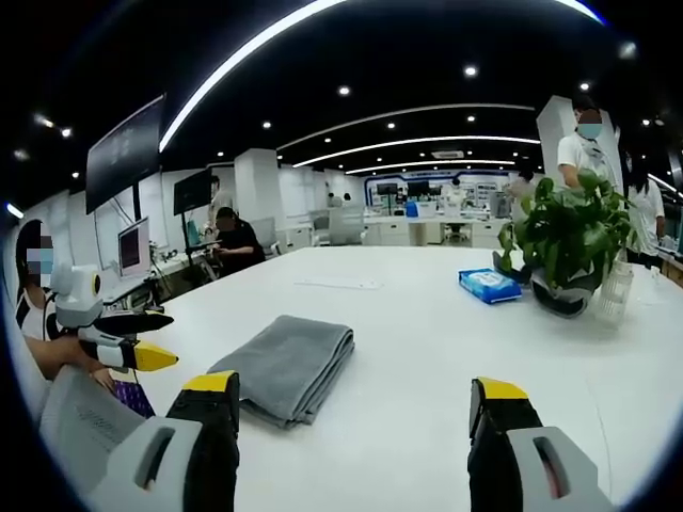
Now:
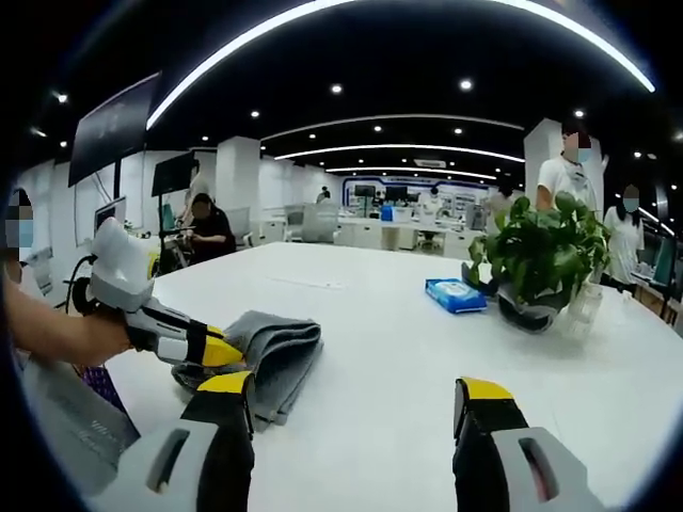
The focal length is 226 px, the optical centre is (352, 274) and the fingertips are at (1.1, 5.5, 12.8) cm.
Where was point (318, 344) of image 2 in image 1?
[349, 345]
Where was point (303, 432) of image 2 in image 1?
[330, 431]
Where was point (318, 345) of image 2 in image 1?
[349, 346]
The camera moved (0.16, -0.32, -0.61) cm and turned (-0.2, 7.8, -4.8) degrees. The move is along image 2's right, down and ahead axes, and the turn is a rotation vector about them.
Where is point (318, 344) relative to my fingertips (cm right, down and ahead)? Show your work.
In image 1: (349, 345)
Lens distortion: small
Corrected for the turn = (349, 345) rotated by (0.2, -7.8, 4.8) degrees = (312, 343)
Parallax in x = 312 - 318 = -6 px, too small to triangulate
Depth by eye ~ 36.1 cm
Right of the camera ~ -5.6 cm
Down from the camera ~ 11.6 cm
From the fingertips = (right, down, depth) - fingertips = (-5.6, 11.6, 36.1) - (1.1, 5.5, 12.8) = (-6.7, 6.1, 23.3) cm
Between the fingers? no
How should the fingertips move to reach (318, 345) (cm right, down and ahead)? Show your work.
In image 1: (349, 346)
Lens distortion: small
Corrected for the turn = (349, 346) rotated by (0.2, -7.8, 4.8) degrees = (312, 344)
Parallax in x = 312 - 318 = -6 px, too small to triangulate
Depth by eye ~ 36.0 cm
Right of the camera ~ -5.6 cm
Down from the camera ~ 11.8 cm
From the fingertips = (right, down, depth) - fingertips = (-5.6, 11.8, 36.0) - (1.1, 5.5, 12.8) = (-6.7, 6.3, 23.2) cm
Between the fingers? no
